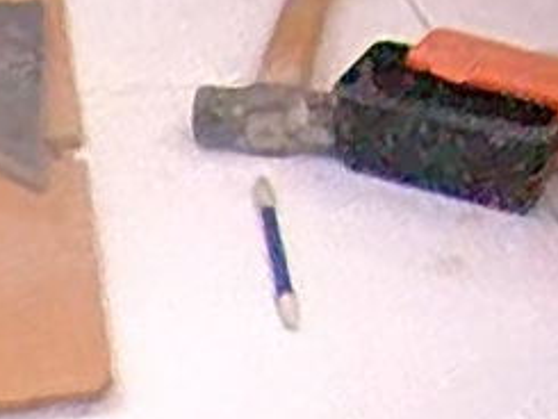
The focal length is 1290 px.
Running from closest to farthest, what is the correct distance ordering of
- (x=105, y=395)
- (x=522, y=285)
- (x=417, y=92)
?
1. (x=105, y=395)
2. (x=522, y=285)
3. (x=417, y=92)

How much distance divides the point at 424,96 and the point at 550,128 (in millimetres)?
95

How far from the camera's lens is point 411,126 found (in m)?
0.866

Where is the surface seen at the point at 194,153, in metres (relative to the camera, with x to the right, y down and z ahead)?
(-0.057, -0.038, 0.875)

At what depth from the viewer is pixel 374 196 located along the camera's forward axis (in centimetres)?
83.7

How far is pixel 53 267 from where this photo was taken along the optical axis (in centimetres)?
72.8

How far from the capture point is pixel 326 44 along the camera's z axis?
3.076ft

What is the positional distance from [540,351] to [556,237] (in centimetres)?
6.9

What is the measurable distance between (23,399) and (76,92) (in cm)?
30.0

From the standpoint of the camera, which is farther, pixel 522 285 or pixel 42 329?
pixel 522 285

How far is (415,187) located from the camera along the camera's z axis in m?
0.855

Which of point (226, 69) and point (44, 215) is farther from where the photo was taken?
point (226, 69)

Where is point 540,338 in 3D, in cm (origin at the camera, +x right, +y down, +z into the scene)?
(15.3, 7.6, 77.1)

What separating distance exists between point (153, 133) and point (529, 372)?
12.05 inches

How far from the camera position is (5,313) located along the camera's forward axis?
705 millimetres

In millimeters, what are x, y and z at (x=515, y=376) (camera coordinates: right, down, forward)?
(141, 100, 783)

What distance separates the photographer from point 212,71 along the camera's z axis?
92.0cm

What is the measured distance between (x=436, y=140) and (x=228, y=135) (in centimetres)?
13.6

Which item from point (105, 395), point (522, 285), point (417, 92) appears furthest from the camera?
point (417, 92)

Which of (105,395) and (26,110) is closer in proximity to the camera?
(105,395)

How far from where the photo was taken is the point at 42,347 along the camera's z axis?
0.681 meters

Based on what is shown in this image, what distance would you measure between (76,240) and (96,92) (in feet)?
0.717

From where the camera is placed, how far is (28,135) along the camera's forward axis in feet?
2.825
